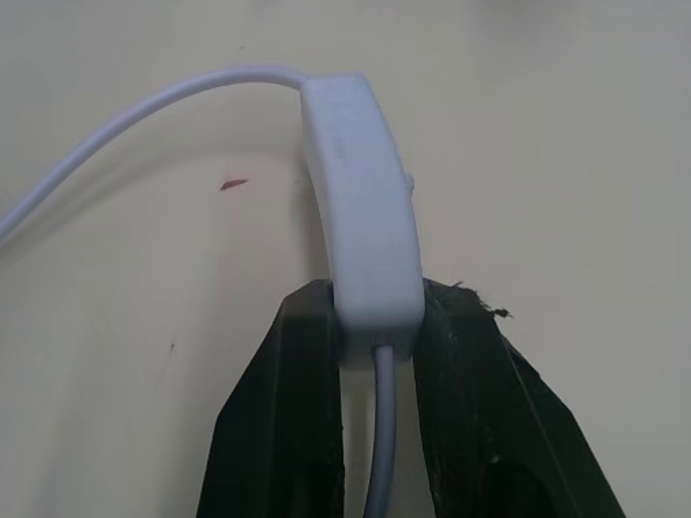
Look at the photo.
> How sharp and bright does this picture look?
It looks a little soft and grainy, with fairly dim, muted lighting.
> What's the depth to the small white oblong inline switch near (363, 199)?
Maybe 8.8 cm.
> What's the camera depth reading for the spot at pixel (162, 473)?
It's 10.6 cm away.
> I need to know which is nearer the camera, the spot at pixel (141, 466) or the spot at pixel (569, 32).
The spot at pixel (141, 466) is closer.
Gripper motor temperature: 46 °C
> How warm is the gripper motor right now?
The gripper motor is at 46 °C.
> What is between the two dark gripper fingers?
A white oblong piece with a cord
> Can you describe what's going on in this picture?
Two dark gripper fingers are on either side of a white, oblong plastic piece with a cord coming out of each end. One part of the cord curves off to the left and the other runs down toward the bottom of the view. Behind it is a pale, plain surface with a few small marks, including a reddish one.
